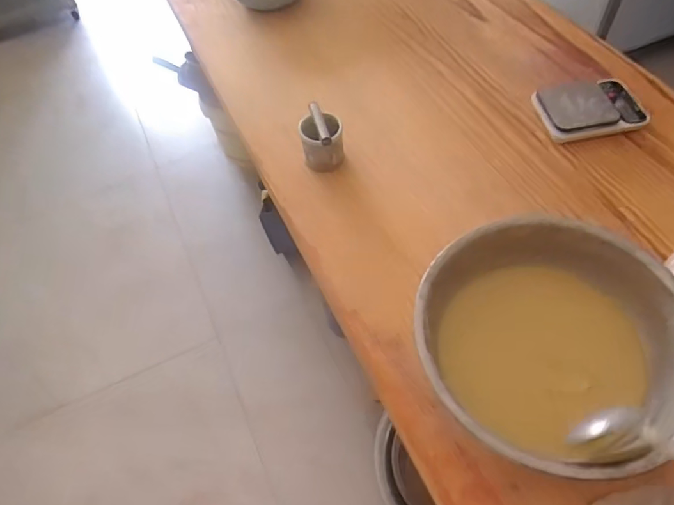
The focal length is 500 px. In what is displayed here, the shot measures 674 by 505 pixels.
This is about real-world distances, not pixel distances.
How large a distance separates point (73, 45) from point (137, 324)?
1431 millimetres

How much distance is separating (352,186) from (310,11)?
1.718 ft

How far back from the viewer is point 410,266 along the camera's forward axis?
0.766 metres

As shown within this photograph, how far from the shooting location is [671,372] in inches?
24.42

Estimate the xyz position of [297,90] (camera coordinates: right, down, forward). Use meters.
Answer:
(-0.079, -0.319, 0.981)

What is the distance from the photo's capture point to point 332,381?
1253 millimetres

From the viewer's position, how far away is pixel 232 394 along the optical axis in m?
1.344

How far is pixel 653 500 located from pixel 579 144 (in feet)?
1.834

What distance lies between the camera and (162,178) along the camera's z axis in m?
1.794

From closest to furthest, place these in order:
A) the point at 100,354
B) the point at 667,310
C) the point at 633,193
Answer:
the point at 667,310 < the point at 633,193 < the point at 100,354

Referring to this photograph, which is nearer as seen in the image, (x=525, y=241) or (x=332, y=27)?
(x=525, y=241)

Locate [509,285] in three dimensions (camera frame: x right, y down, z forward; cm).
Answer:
(23.0, 4.4, 66.6)

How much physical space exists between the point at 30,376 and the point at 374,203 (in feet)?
4.326

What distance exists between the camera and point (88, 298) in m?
1.656

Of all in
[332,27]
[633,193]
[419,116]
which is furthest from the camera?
[332,27]

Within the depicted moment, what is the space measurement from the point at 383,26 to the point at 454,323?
718 mm

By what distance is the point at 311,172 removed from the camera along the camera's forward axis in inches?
34.10

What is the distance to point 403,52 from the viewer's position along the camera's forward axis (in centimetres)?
103.5

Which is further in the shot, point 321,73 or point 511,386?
point 321,73

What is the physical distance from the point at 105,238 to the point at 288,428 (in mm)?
963

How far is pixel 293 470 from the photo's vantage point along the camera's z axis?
1197 millimetres

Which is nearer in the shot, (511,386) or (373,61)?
(511,386)

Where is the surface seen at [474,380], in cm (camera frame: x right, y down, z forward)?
(18.2, 16.8, 65.8)
